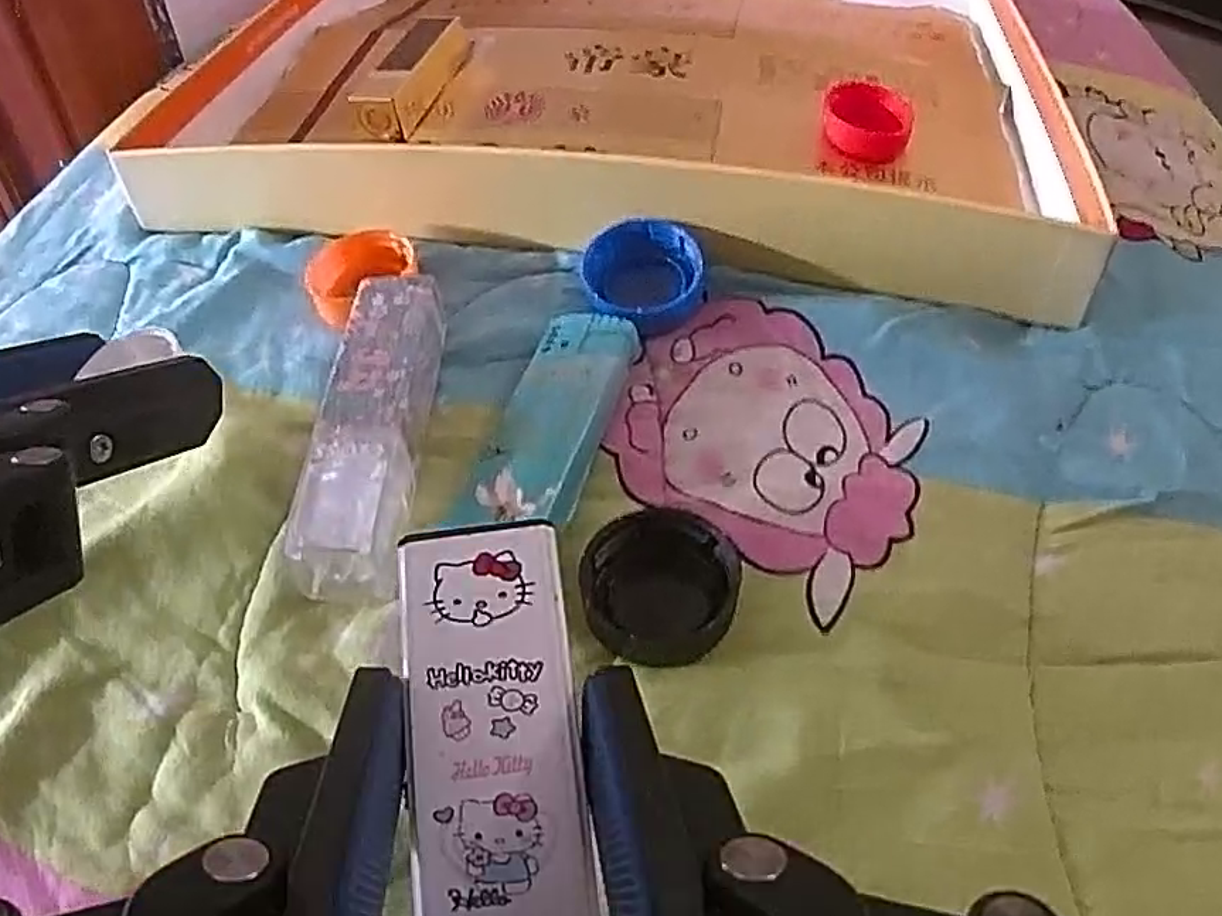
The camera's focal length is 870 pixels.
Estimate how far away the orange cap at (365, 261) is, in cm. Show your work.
Physical span ≈ 3.1 cm
Edges: (312, 302), (400, 235)
Span in pixels = sqrt((400 - 312)^2 + (302 - 235)^2) = 111 px
Distance from the camera = focal length * physical span / span in pixels = 870 * 3.1 / 111 = 24.3 cm
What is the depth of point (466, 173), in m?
0.221
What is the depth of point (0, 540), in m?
0.094
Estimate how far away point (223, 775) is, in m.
0.155
